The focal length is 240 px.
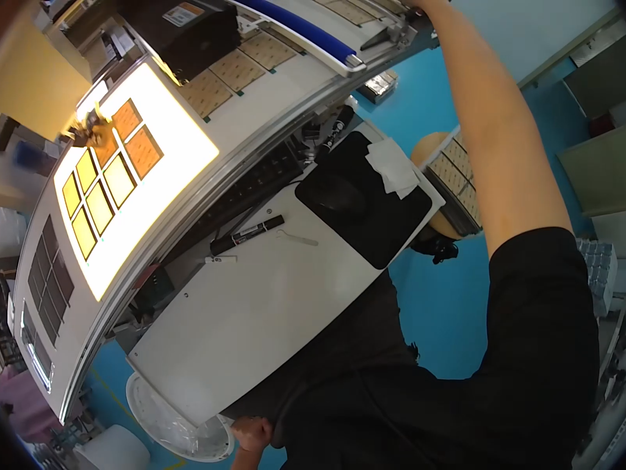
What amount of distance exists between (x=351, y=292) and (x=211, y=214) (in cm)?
27.9

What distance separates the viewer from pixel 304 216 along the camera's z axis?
42.0cm

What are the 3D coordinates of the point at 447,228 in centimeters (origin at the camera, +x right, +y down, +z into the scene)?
(31.3, -1.4, 50.3)

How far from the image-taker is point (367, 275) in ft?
1.372

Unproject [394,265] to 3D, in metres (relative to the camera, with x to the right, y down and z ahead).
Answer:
(0.332, 0.126, 0.943)

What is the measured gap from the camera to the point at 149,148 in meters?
0.262

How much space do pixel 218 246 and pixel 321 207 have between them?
0.194 meters

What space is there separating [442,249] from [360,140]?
0.546m

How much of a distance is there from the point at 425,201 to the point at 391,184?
8.3 centimetres

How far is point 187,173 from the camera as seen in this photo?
10.35 inches

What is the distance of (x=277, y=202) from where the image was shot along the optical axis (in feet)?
1.384

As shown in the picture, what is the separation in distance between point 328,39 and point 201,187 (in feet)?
0.879

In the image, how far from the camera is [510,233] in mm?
141

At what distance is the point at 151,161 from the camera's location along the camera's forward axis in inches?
10.21

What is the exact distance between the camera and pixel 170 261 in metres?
0.400

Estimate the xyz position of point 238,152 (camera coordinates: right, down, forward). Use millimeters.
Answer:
(-93, -100, 273)

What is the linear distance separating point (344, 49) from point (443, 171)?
0.320 m

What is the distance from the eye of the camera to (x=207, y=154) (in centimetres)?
26.6
